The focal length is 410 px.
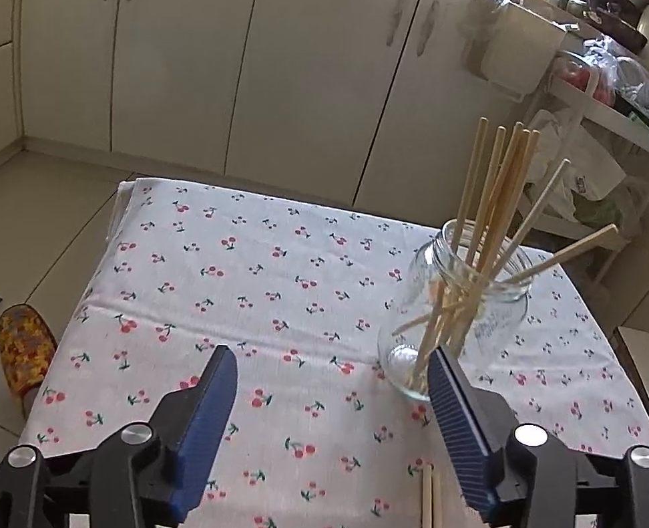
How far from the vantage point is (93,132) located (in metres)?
1.05

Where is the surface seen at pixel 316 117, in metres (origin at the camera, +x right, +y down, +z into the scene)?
(-0.022, -0.371, 1.003)

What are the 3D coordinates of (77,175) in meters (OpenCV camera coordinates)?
(-0.756, -0.264, 1.076)

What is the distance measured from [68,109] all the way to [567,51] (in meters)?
1.35

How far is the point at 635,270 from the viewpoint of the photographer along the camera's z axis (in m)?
0.88

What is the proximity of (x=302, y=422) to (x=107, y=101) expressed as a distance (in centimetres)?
110.5

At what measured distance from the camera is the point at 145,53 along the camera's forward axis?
2.959 feet

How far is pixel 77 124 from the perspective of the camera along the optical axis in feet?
3.39

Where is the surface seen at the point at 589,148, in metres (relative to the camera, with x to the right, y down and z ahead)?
(0.589, -0.251, 0.750)

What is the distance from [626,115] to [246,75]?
2.969 ft

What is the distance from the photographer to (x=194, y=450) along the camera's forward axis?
0.08m

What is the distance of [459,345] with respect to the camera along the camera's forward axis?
9.46 inches

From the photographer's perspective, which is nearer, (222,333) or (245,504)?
(245,504)

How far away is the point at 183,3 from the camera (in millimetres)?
819

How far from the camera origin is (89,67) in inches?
36.21

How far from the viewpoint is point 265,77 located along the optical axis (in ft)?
3.09

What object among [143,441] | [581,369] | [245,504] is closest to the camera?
[143,441]

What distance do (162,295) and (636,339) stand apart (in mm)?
905

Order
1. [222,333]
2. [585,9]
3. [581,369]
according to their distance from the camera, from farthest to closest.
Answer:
[585,9]
[581,369]
[222,333]

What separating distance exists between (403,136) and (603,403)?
0.84 metres

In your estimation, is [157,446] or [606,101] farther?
[606,101]

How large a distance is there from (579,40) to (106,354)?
1.06 metres

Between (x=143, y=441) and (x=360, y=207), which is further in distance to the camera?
(x=360, y=207)
